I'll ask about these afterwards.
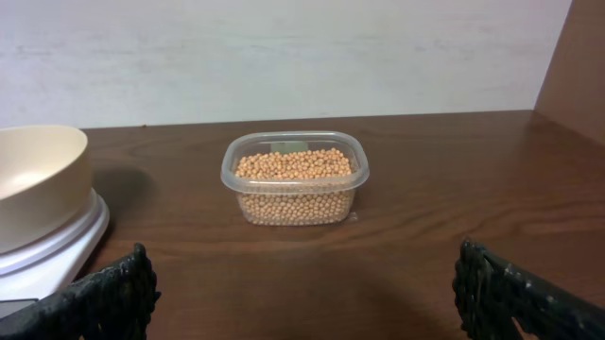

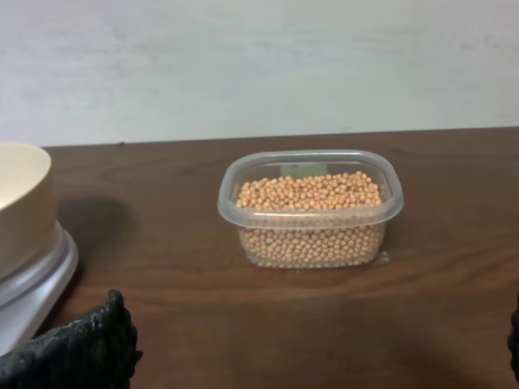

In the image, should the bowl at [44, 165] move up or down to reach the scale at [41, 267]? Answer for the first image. down
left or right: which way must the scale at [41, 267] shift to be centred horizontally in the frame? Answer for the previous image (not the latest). right
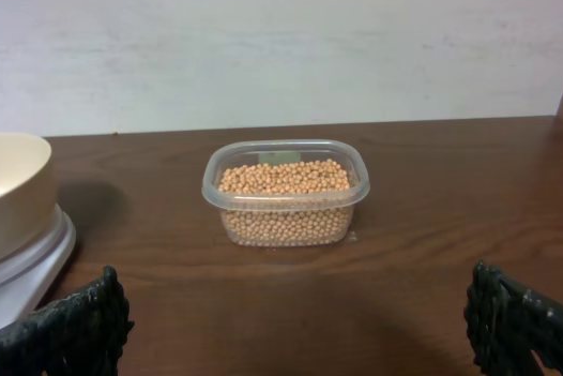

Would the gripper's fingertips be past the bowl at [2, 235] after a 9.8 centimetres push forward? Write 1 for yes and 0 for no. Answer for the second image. 0
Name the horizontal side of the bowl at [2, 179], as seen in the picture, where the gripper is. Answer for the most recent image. right
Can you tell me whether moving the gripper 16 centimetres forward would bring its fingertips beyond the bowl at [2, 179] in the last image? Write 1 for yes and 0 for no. 0
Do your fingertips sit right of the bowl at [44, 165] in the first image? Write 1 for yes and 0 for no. 1
